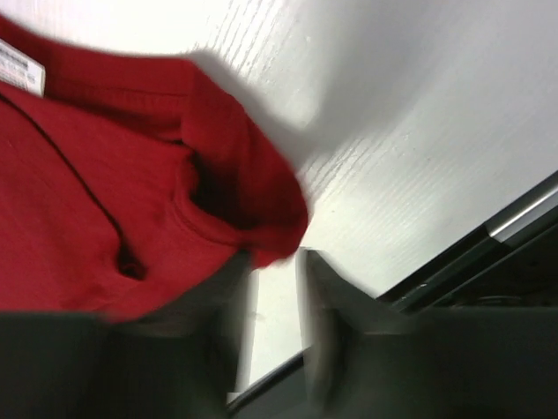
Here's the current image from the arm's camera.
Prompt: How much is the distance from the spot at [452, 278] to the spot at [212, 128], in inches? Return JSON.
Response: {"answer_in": 6.2}

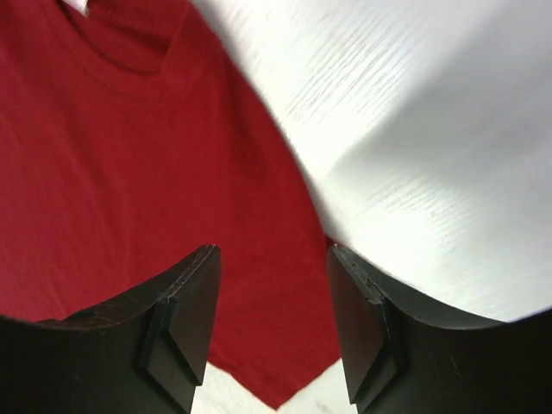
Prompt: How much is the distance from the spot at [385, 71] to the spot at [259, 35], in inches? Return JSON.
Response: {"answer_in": 3.0}

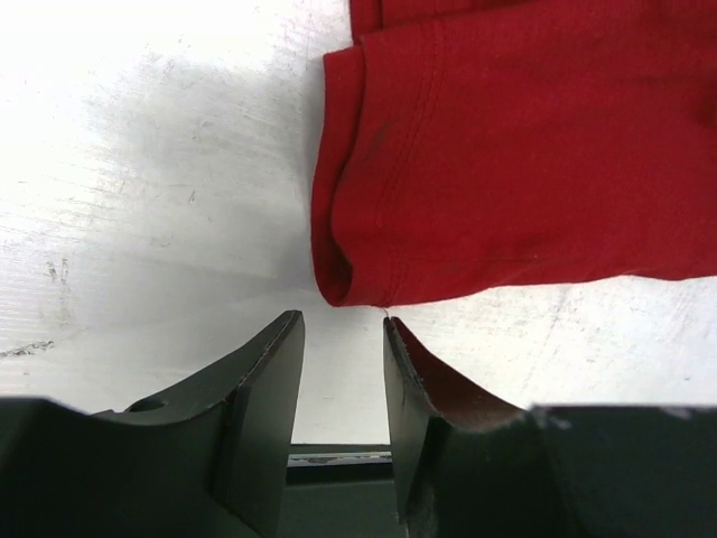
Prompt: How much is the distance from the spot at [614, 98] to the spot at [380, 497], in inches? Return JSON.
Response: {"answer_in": 8.6}

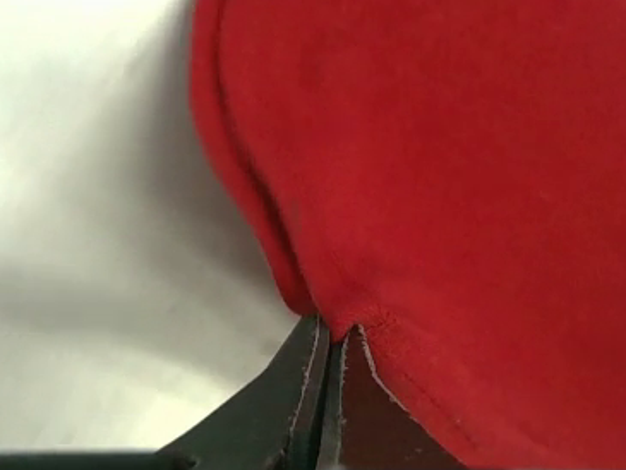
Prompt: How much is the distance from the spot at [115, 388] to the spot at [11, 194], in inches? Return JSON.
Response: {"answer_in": 2.9}

